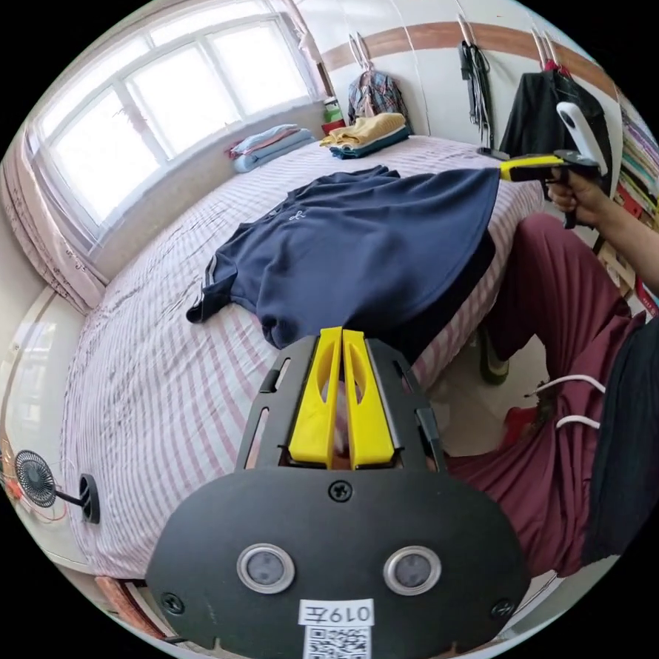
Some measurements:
Relative to the camera, the point at (191, 448) sits at a depth of 231mm.
The z-distance from the camera to the point at (468, 350) is 711mm.
Between the point at (291, 395) and the point at (307, 278), the more distant from the lens is the point at (307, 278).
The point at (247, 167) is farther from the camera than the point at (509, 231) by 818mm.
By my estimate, the point at (409, 324) is 241mm from the camera.
